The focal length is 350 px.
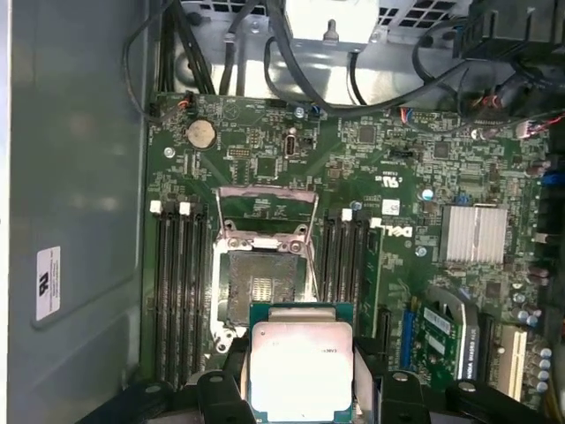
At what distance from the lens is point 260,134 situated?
0.26 meters

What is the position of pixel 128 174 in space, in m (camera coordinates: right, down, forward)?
(-0.103, -0.029, 0.236)

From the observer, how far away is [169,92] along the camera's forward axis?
25.9cm

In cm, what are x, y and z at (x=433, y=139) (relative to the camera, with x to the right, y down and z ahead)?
(11.7, -6.0, 26.7)

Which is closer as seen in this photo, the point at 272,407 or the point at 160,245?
the point at 272,407

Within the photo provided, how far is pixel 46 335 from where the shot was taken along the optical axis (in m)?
0.15

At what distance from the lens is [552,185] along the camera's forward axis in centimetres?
27.0

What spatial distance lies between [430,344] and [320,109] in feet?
0.60

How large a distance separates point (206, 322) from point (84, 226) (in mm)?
125

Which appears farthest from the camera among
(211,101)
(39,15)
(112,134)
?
(211,101)

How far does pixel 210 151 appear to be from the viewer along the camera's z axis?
262mm

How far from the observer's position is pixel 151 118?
240 mm

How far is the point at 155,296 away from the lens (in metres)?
0.26

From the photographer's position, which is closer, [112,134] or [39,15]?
[39,15]

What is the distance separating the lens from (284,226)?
0.27 meters

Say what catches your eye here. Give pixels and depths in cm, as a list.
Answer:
- cpu (300, 366): 14.6 cm
- socket (266, 286): 26.5 cm

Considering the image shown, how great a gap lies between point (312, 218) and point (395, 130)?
92 mm

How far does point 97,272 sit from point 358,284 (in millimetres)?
180
